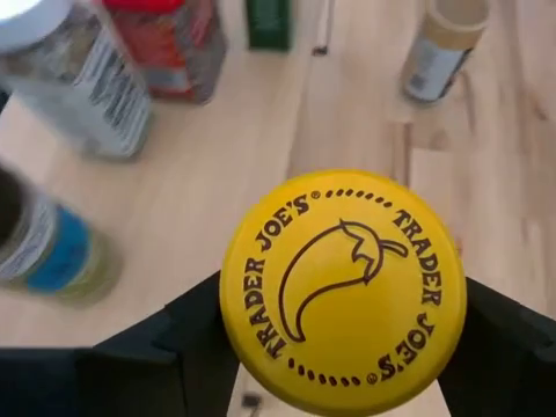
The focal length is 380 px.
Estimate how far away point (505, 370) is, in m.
0.064
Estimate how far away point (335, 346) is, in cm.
6.8
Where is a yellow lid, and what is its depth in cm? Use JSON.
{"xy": [343, 284], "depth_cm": 7.0}
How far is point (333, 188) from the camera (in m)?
0.077
